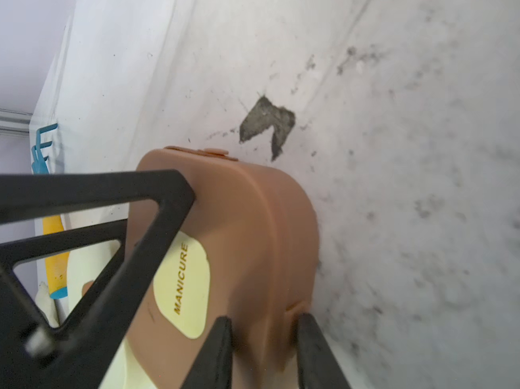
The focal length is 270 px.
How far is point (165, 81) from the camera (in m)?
0.181
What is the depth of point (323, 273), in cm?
10.2
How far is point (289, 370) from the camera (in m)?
0.095
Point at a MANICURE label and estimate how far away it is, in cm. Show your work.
Location: (181, 287)
Opposite edges: (177, 328), (186, 234)
Size in pixels = sqrt((186 - 177)**2 + (328 - 234)**2) = 94 px
Real size ~ 4.0 cm
Distance from the camera = focal length * real size / size in pixels = 270 * 4.0 / 94 = 11.5 cm
